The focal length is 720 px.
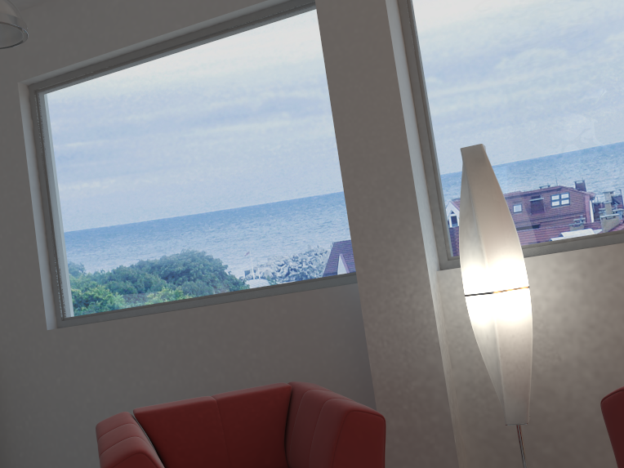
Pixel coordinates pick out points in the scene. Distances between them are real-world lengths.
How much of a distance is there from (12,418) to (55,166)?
185 centimetres

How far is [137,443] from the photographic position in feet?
9.21

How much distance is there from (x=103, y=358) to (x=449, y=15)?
10.2 ft

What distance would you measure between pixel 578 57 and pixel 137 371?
3.29 meters

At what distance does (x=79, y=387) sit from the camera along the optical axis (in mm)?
4945

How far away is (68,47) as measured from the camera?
506 centimetres

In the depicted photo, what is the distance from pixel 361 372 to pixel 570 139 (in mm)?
1732

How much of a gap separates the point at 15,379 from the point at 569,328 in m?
3.78

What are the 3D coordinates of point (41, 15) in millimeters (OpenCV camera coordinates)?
(-1928, -1558, 5163)

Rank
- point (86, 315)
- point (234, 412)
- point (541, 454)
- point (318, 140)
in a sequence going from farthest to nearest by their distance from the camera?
point (86, 315) > point (318, 140) > point (541, 454) > point (234, 412)

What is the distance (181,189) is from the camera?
483 cm

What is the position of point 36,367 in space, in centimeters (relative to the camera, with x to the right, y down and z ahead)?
(-196, 95, 509)

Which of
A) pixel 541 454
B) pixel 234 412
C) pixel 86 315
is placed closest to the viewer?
pixel 234 412

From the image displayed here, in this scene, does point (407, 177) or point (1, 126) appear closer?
point (407, 177)

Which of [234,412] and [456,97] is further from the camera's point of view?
[456,97]

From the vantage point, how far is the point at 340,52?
408 centimetres

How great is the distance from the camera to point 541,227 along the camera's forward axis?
3957mm

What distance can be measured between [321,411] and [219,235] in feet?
6.00

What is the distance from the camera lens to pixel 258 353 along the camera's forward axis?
4436 mm

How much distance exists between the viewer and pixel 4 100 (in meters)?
5.27

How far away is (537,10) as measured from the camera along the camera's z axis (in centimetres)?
400

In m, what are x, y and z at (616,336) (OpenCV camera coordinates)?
(1.54, 0.52, 3.68)

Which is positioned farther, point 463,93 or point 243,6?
point 243,6
